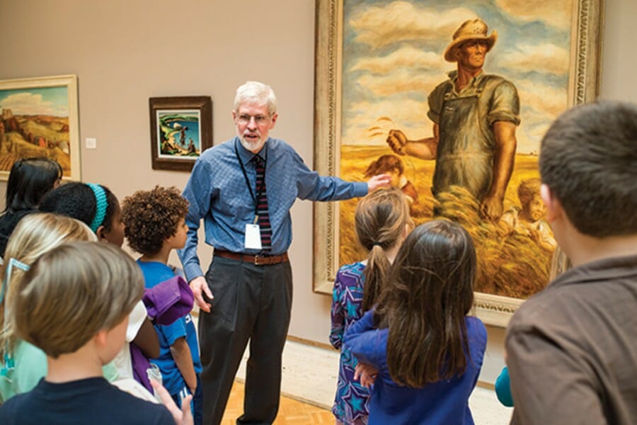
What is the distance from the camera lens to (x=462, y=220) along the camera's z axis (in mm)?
4215

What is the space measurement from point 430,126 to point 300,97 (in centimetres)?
133

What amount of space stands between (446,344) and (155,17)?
5.42m

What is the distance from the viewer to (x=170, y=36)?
19.5ft

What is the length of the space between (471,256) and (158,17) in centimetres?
526

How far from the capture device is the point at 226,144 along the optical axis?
333 centimetres

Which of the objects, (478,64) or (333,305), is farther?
(478,64)

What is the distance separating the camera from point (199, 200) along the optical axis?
3252 millimetres

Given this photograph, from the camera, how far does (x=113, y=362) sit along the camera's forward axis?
1889 millimetres

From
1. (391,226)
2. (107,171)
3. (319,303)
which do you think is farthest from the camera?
(107,171)

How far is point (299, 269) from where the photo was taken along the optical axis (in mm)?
5285

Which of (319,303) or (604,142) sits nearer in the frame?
(604,142)

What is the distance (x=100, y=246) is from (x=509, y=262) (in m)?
3.32

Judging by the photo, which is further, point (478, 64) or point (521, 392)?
point (478, 64)

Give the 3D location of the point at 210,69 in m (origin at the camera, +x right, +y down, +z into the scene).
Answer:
(-1.08, -1.43, 5.64)

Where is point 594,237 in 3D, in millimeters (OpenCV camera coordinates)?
(510, 46, 1042)

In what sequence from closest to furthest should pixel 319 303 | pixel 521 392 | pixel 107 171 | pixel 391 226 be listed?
pixel 521 392 < pixel 391 226 < pixel 319 303 < pixel 107 171

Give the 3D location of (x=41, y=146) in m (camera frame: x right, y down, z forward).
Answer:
(-3.61, -0.85, 7.36)

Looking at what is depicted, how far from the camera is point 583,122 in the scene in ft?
3.37

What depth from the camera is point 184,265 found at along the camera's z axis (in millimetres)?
3211

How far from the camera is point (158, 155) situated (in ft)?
20.1

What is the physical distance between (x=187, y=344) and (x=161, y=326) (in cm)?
19

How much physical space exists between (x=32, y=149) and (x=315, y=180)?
5.44m
